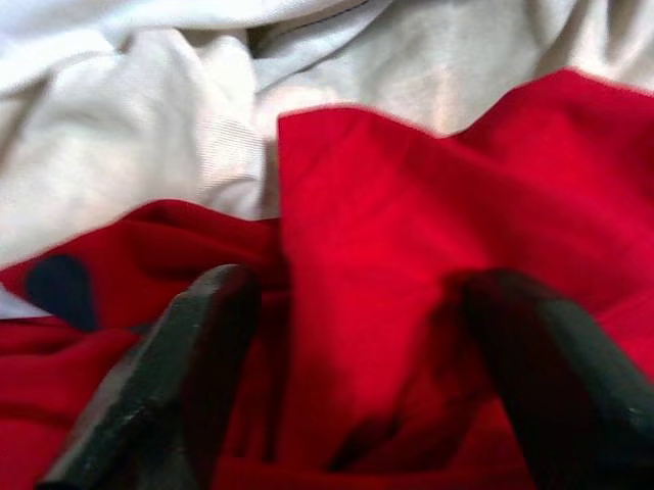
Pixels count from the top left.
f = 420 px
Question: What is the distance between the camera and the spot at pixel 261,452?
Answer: ~3.4in.

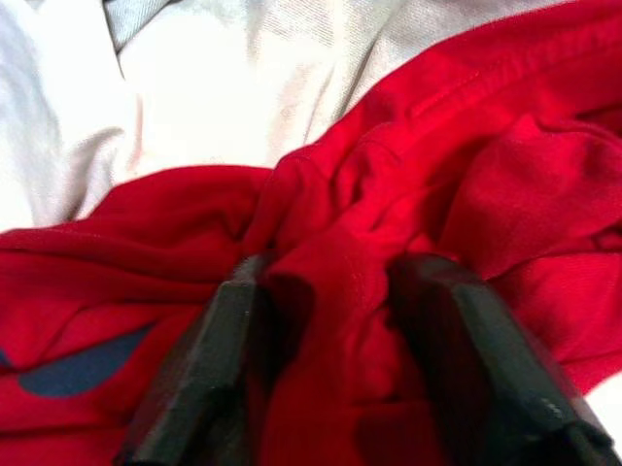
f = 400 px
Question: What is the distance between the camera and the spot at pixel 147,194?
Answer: ~4.5in.

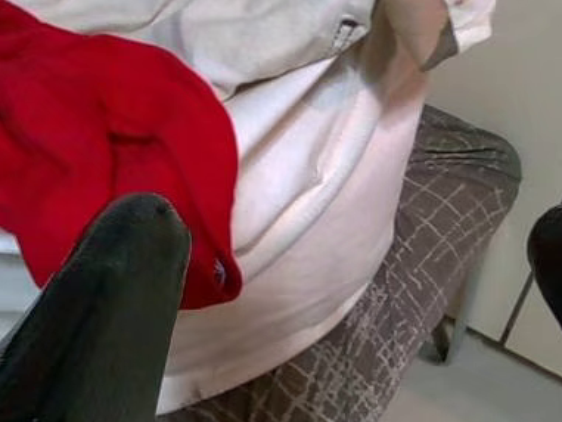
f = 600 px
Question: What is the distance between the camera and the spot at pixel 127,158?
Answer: ~8.4in.

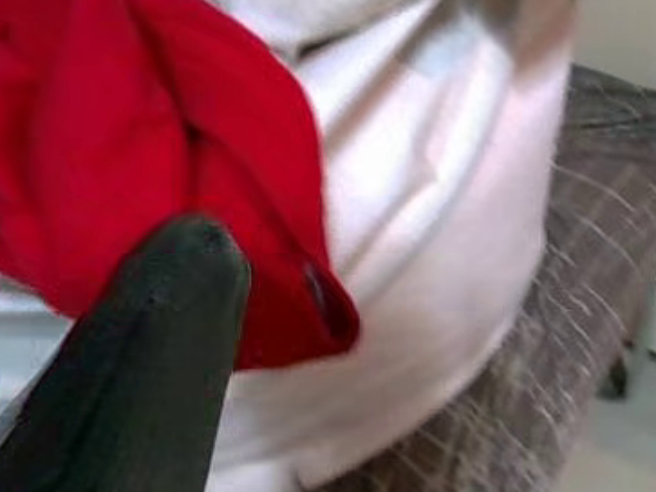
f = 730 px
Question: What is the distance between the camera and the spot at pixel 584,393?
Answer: ~13.8in.

